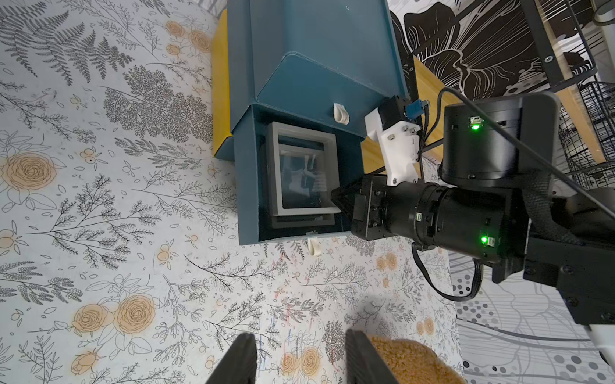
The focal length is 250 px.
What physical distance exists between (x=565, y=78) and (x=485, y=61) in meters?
0.300

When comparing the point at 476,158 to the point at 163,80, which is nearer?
the point at 476,158

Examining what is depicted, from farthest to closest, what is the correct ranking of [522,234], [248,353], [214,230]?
[214,230] → [522,234] → [248,353]

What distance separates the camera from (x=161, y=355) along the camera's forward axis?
277 mm

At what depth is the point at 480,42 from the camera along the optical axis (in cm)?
54.1

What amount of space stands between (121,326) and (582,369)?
0.885 m

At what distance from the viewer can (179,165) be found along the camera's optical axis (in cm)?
35.0

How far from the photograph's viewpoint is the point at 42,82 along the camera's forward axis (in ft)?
0.927

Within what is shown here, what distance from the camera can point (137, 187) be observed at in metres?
0.311

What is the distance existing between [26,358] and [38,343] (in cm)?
1.3

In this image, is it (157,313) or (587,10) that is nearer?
(157,313)

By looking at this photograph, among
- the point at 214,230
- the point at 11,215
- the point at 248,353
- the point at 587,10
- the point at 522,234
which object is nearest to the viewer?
the point at 248,353

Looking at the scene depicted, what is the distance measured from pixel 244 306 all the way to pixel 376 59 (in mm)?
357

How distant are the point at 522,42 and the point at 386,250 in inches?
19.37

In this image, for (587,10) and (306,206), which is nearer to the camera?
(306,206)

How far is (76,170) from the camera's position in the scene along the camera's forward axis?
27.9 cm

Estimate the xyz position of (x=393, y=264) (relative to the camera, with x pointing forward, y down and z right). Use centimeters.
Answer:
(58.3, 16.1, 19.9)

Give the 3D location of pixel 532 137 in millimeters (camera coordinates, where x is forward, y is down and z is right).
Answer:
(175, -34, 152)

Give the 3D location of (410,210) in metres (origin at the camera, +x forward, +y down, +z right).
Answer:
(0.252, 0.018, 0.103)

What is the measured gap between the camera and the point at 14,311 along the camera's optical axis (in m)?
0.220

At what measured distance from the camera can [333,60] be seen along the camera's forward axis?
0.837ft

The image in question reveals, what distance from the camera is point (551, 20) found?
0.505 m

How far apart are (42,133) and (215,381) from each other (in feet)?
1.184
